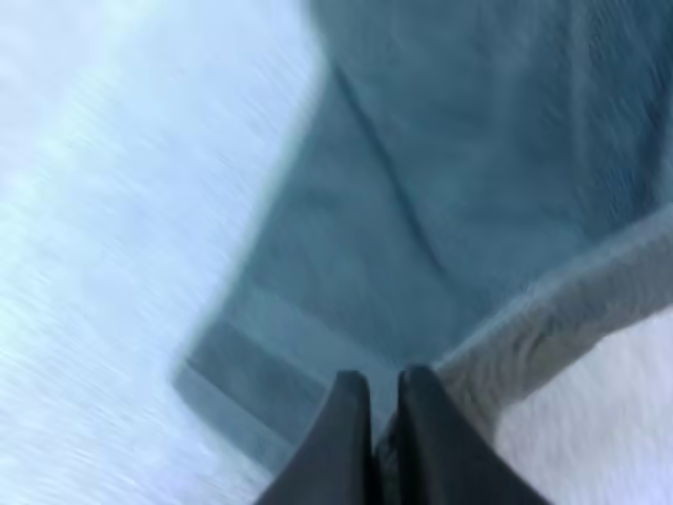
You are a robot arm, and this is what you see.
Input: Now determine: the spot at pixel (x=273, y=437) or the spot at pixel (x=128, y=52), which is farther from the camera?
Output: I'd go with the spot at pixel (x=128, y=52).
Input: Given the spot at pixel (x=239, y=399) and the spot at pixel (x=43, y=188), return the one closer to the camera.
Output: the spot at pixel (x=239, y=399)
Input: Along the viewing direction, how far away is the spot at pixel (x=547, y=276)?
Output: Roughly 22.5 cm.
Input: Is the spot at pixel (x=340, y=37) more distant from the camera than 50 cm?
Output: nope
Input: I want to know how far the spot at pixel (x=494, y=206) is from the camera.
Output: Around 23.7 cm.
